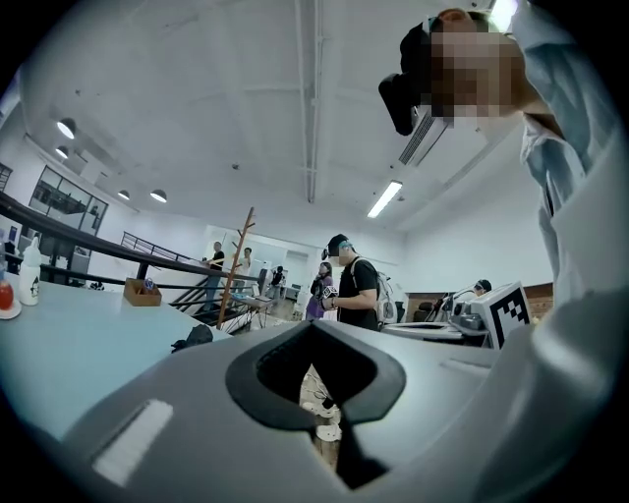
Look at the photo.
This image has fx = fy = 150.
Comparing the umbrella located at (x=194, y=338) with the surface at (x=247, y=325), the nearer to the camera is the umbrella located at (x=194, y=338).
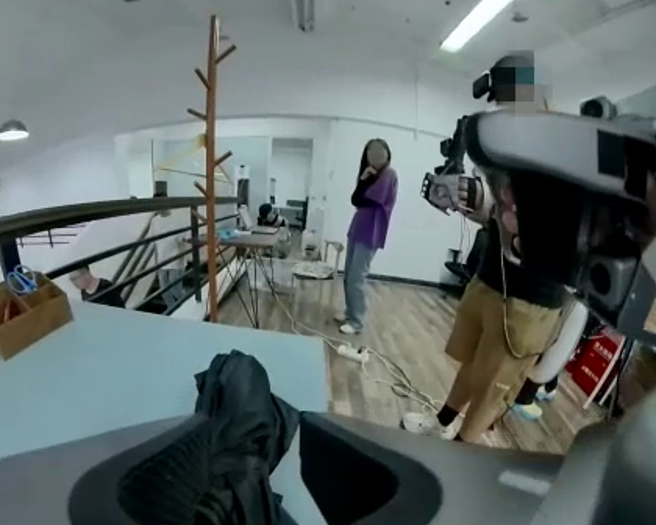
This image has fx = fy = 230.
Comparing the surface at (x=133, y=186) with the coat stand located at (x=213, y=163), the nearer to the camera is the coat stand located at (x=213, y=163).
